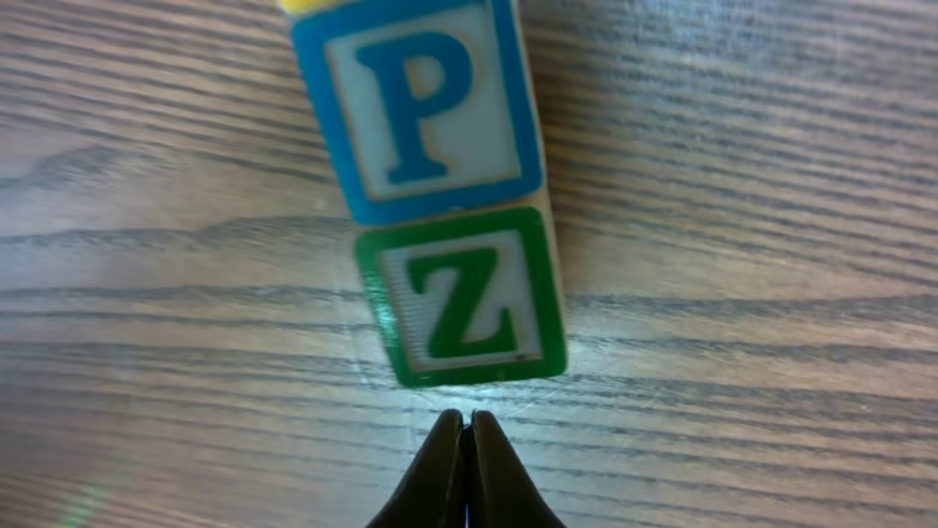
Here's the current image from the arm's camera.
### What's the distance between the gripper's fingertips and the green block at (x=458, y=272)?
~39 millimetres.

